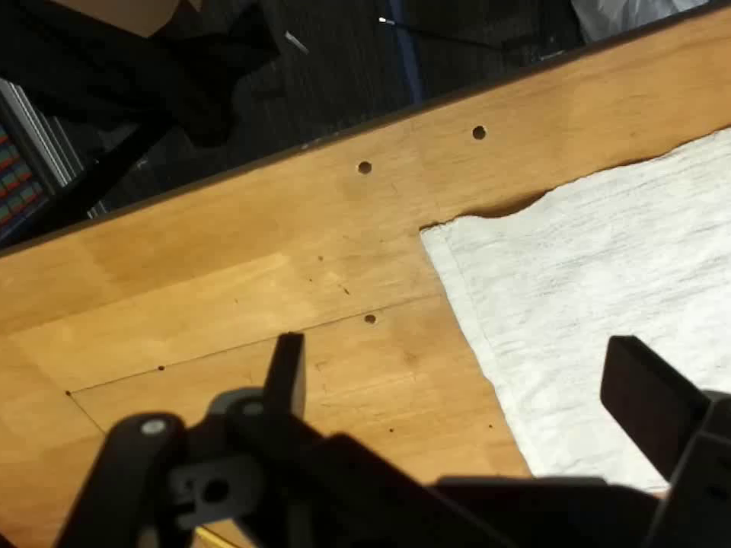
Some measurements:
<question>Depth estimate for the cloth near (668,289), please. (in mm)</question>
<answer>Approx. 438 millimeters</answer>
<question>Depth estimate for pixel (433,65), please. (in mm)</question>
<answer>Approx. 1249 millimeters</answer>
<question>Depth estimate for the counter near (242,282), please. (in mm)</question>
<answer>Approx. 458 millimeters</answer>
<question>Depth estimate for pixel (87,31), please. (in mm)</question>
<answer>Approx. 1124 millimeters</answer>
